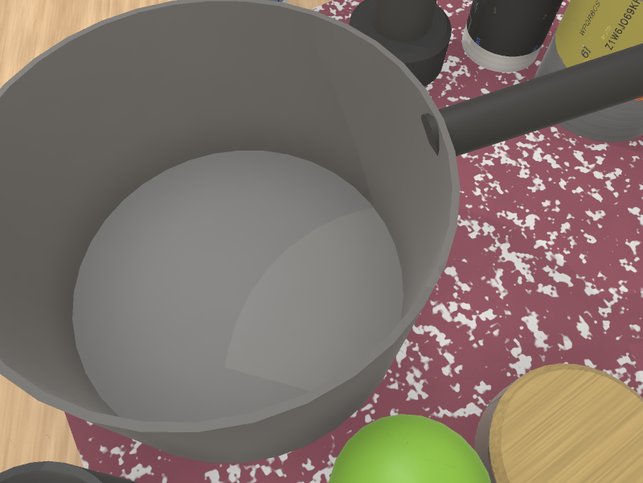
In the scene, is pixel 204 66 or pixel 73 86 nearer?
pixel 73 86

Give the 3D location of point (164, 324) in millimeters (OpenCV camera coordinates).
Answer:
(-87, 45, 297)

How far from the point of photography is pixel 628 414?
246 millimetres

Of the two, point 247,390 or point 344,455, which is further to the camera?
point 247,390

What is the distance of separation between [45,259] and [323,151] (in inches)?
6.59

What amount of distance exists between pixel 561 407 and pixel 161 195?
252mm

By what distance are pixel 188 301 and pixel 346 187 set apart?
0.119m

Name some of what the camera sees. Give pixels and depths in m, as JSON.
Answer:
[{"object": "pot", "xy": [235, 217], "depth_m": 0.330}]

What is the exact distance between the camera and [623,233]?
331 mm

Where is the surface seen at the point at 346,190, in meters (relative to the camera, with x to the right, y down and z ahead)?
(0.015, -0.032, 0.340)

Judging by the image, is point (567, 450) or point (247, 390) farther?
point (247, 390)

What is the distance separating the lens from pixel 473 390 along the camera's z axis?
28.5cm

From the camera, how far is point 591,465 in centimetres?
23.6

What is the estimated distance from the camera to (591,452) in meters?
0.238

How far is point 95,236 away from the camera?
32.3 cm

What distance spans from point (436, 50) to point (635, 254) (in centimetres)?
17.9

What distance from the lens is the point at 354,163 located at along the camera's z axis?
322mm

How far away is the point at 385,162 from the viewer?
0.292m
